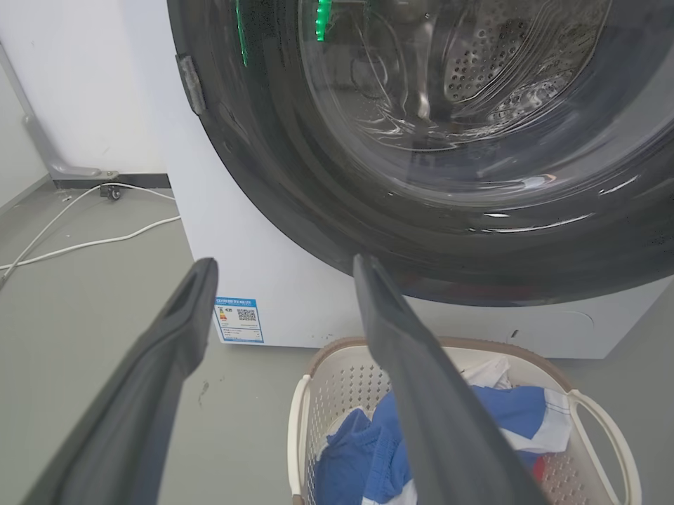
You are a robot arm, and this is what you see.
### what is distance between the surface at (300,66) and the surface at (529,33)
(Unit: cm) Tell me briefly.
The surface at (300,66) and the surface at (529,33) are 21.2 cm apart.

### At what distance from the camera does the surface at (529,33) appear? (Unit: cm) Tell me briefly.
Seen from the camera, the surface at (529,33) lies at a depth of 31.7 cm.

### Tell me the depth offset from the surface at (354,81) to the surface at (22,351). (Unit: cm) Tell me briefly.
In this image, the surface at (22,351) is behind the surface at (354,81) by roughly 23.7 cm.

